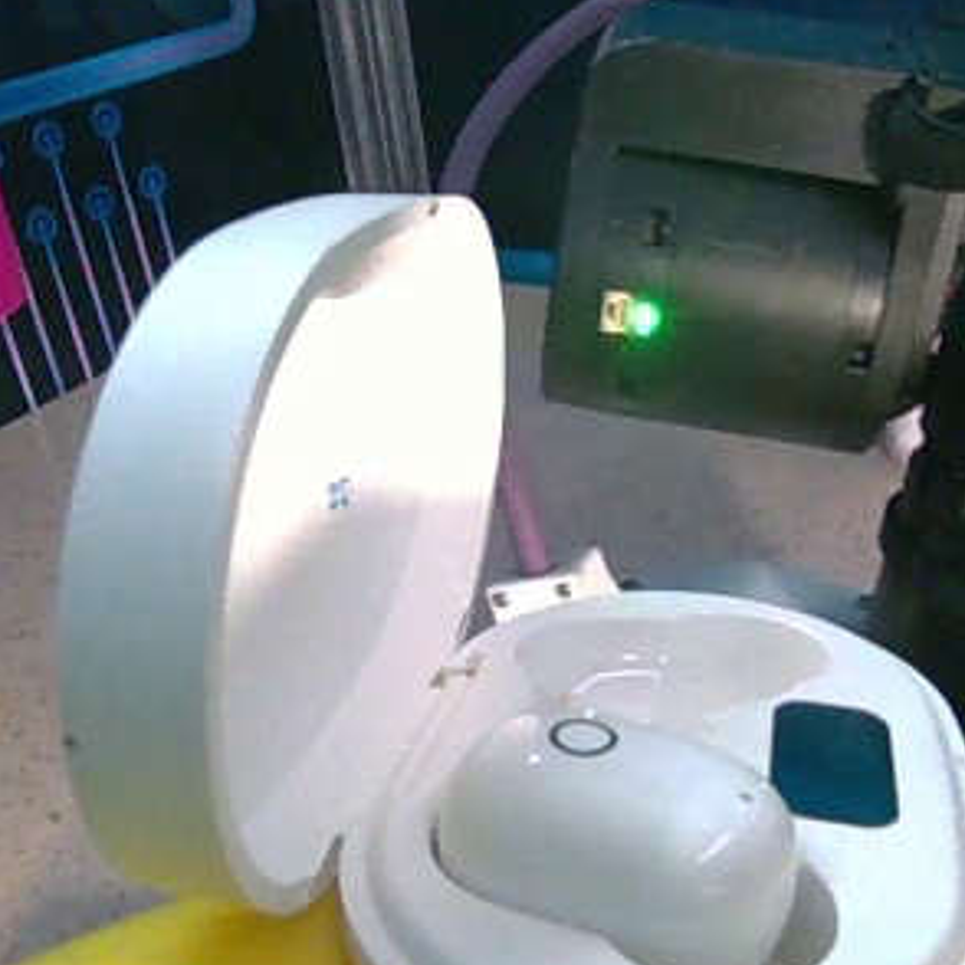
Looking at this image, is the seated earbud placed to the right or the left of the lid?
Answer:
Right
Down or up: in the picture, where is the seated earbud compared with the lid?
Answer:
Down
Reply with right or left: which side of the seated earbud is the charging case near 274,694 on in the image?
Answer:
Left
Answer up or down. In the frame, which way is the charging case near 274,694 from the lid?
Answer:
Down
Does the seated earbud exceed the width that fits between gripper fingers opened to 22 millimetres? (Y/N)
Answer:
N
